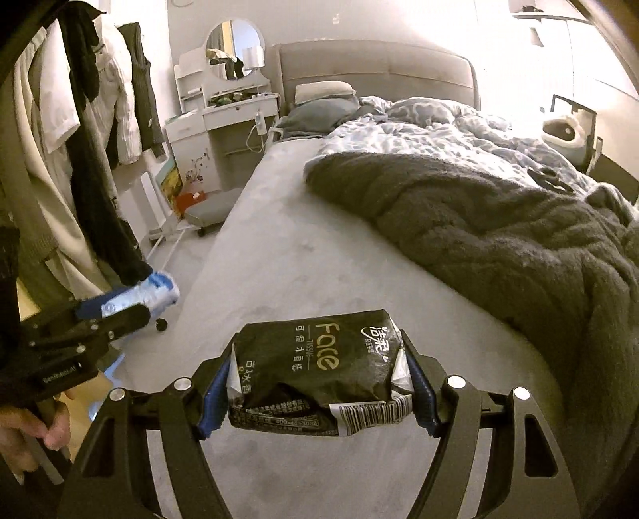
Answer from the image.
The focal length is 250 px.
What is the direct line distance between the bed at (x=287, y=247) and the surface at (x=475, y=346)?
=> They're about 27.9 centimeters apart.
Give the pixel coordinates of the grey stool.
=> (x=209, y=211)
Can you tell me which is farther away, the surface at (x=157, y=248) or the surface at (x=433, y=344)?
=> The surface at (x=157, y=248).
